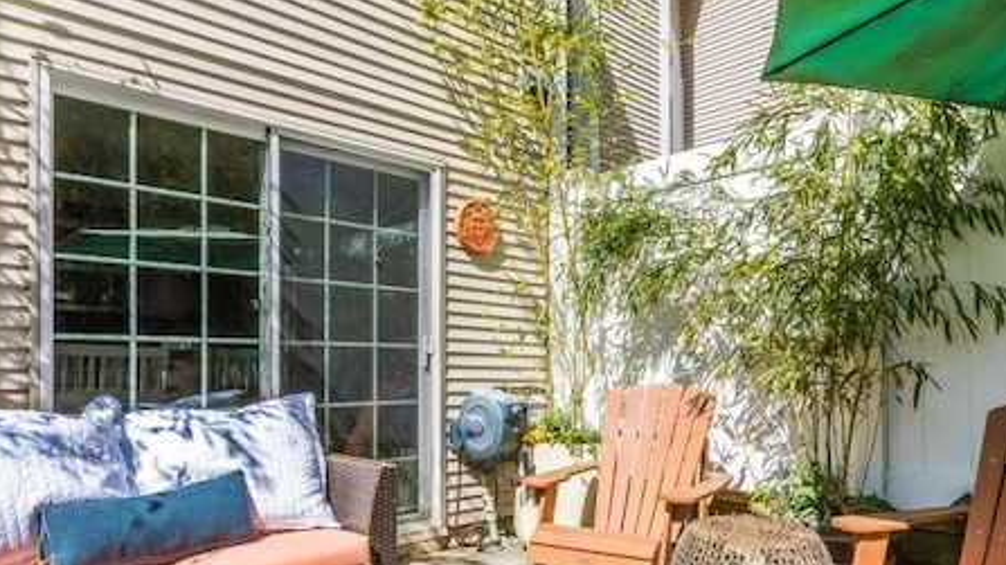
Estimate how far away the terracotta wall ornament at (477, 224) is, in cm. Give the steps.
Opposite edges: (477, 198), (477, 256)
Actual size ≈ 32.4 cm
Size in the image = 256 - 198 = 58 px
Focal length ≈ 710 px
Distance = focal length · actual size / size in the image = 710 · 32.4 / 58 = 396.6 cm
